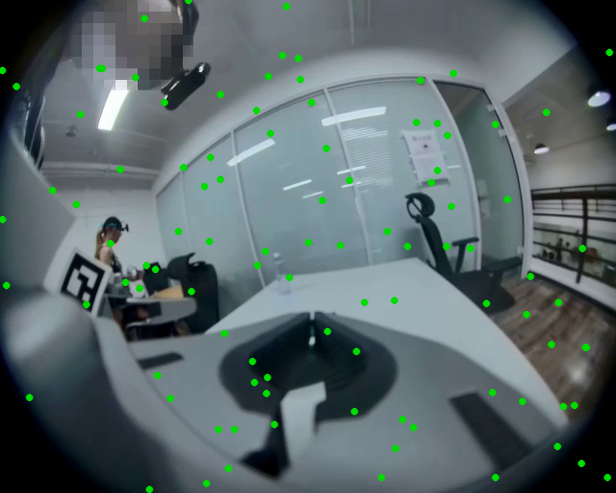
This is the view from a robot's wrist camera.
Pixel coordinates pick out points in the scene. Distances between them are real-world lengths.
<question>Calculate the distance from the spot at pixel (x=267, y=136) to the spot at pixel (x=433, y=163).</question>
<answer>approx. 1.6 meters</answer>
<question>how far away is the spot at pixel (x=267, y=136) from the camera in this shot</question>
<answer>approx. 1.2 meters</answer>
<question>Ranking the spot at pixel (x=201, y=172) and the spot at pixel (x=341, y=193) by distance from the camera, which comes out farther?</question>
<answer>the spot at pixel (x=201, y=172)</answer>
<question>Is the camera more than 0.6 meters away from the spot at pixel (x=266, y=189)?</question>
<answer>yes</answer>
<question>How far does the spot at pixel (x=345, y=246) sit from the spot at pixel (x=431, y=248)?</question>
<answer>approx. 0.7 meters</answer>
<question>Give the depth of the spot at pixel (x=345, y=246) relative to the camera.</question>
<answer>approx. 1.2 meters</answer>
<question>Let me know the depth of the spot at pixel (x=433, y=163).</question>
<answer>approx. 0.9 meters</answer>
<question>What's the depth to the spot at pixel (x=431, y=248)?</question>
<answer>approx. 0.9 meters</answer>
